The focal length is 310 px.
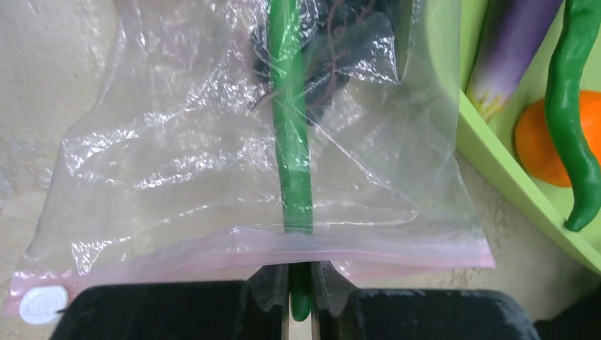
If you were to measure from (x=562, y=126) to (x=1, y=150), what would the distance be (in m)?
0.366

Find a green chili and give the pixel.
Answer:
[574, 106]

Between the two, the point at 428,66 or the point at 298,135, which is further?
the point at 428,66

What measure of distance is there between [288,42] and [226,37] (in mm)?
90

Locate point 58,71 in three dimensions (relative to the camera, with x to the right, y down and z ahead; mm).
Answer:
(-152, -63, 187)

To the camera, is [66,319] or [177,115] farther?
[177,115]

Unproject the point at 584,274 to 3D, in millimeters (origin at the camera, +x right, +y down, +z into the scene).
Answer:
(295, 106, 322)

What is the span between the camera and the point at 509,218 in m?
0.287

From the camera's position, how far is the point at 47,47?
184 millimetres

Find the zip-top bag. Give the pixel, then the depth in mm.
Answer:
(212, 156), 208 mm

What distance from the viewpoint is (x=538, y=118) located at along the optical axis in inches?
9.43

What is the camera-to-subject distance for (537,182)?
28.3cm

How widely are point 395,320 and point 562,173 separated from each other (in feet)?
0.910

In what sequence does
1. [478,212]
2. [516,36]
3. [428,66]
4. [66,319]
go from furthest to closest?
1. [478,212]
2. [516,36]
3. [428,66]
4. [66,319]

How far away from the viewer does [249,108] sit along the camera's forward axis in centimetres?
20.8

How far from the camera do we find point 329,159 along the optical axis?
227 millimetres

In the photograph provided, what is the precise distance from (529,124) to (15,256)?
15.14 inches

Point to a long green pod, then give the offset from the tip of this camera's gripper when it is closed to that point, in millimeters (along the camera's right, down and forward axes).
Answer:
(290, 127), offset (-4, -56, -12)

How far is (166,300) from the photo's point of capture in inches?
1.36

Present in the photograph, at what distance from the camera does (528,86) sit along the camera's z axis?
0.865ft
